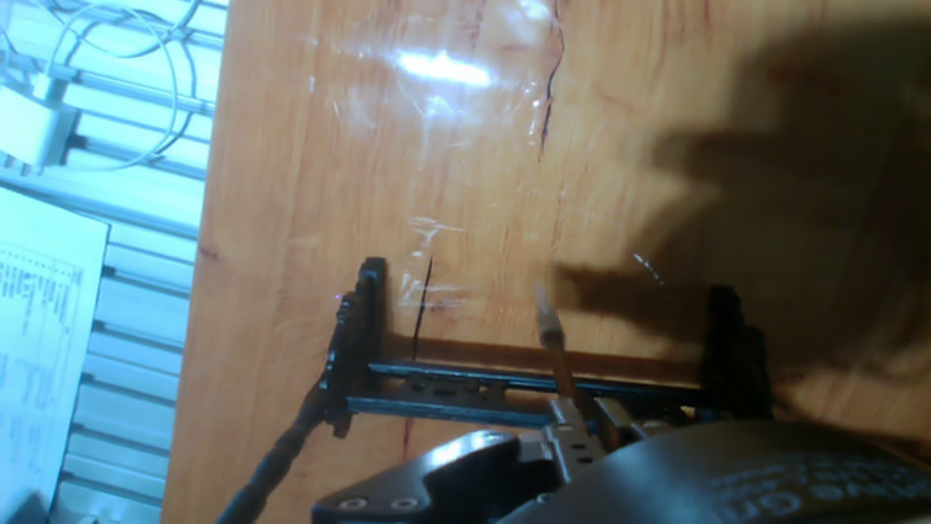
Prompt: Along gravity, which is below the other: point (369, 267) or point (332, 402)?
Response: point (369, 267)

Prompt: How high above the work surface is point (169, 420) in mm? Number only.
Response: 0

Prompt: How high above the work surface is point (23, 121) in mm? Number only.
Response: 24

